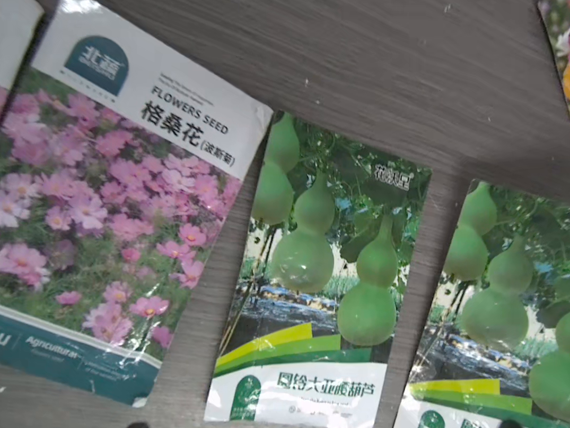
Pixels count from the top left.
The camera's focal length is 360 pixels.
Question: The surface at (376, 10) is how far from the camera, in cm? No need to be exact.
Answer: 23 cm.

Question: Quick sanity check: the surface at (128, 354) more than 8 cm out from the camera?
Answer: Yes.

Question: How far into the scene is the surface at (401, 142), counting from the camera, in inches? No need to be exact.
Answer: 9 in.

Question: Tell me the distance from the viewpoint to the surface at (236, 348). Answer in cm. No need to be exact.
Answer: 21 cm.

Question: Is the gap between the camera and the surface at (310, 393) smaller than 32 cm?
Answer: Yes.

